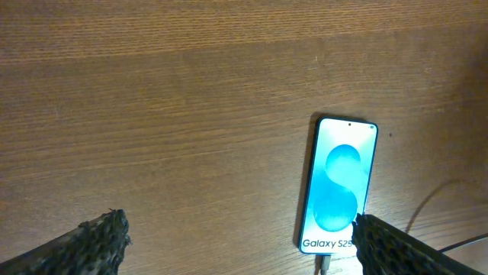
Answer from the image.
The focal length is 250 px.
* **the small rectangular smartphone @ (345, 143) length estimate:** 15.7 cm
